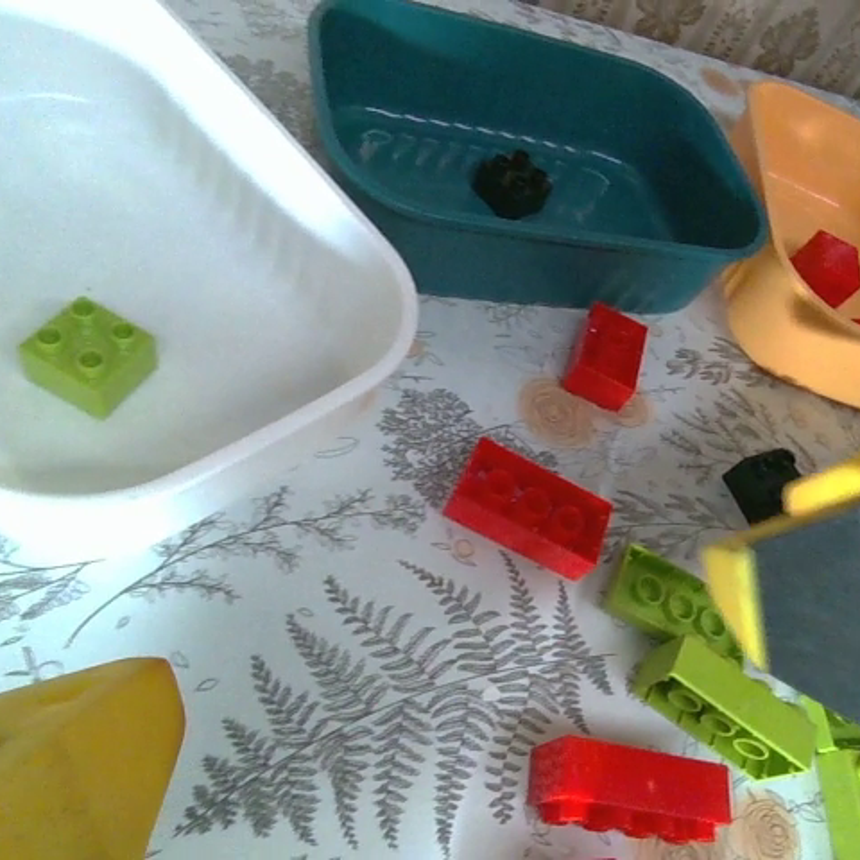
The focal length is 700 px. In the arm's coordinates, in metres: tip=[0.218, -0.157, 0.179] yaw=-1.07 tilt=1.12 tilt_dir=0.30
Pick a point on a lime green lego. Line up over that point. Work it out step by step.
Lime green lego: at (86, 357)
Spot straight below the gripper: (325, 824)
Offset right in the image ≈ -0.109 m
Offset up in the image ≈ 0.137 m
Image right, in the arm's axes = (cos(yaw), sin(yaw)) = (cos(-1.07), sin(-1.07)) = (0.480, -0.877)
Image up, in the arm's axes = (-sin(yaw), cos(yaw)) = (0.877, 0.480)
Move = offset right * image right + offset up * image up = -0.109 * (0.480, -0.877) + 0.137 * (0.877, 0.480) = (0.068, 0.161) m
New position = tip + move = (0.218, -0.157) + (0.068, 0.161) = (0.286, 0.004) m
Length of the move = sqrt(0.068^2 + 0.161^2) = 0.175 m
Lined up to begin with (within 0.02 m)? 0.175 >= 0.02, so no
